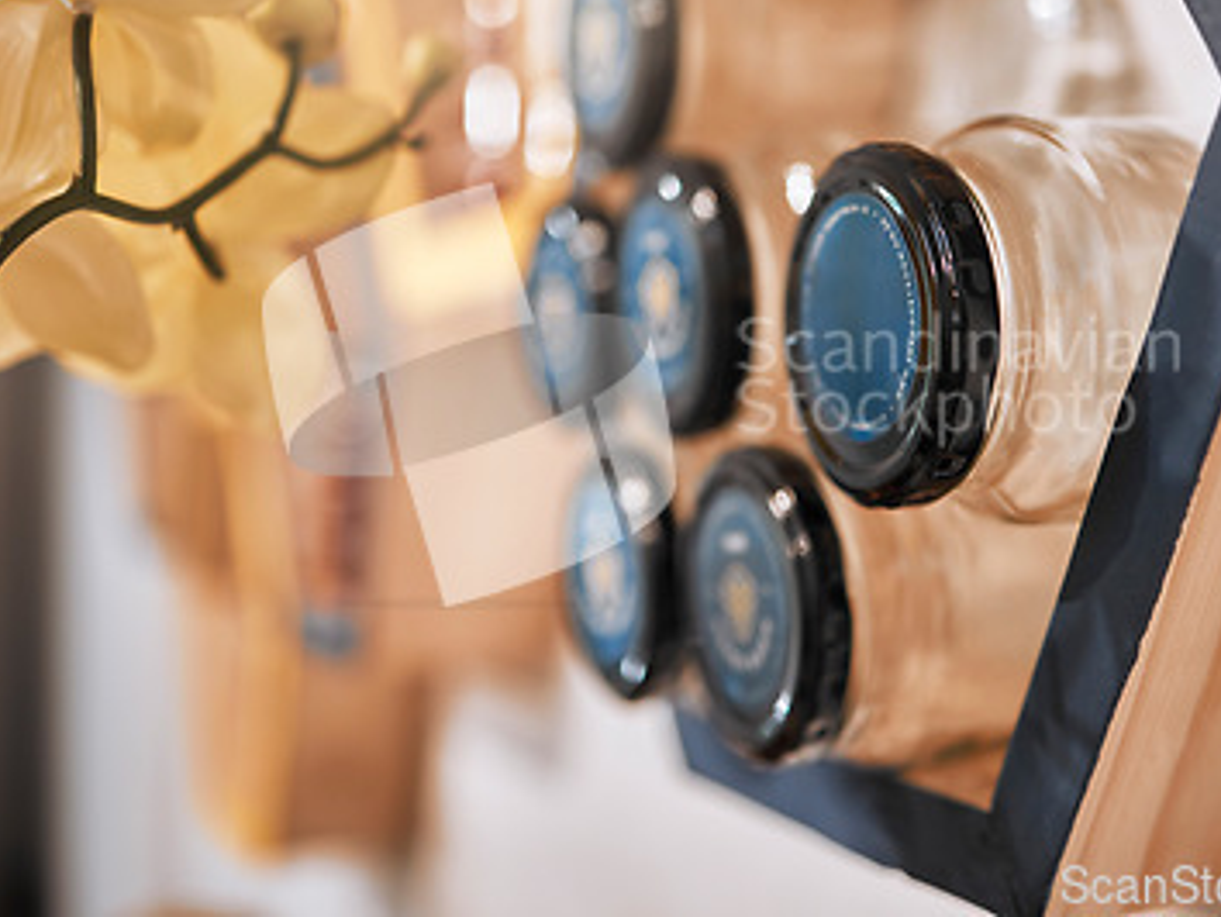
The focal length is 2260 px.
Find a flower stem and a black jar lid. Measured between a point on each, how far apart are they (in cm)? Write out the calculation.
Flower stem: at (87, 98), depth ≈ 38.2 cm
Black jar lid: at (891, 325), depth ≈ 39.4 cm
Gap across the image ≈ 14.2 cm
Depth gap = 39.4 − 38.2 = 1.2 cm
Total distance = √(gap across the image² + depth gap²) = √(14.2² + 1.2²) = 14.3 cm
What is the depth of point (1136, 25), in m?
0.507
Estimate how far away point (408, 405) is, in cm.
45.2
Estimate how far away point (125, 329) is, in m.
0.410
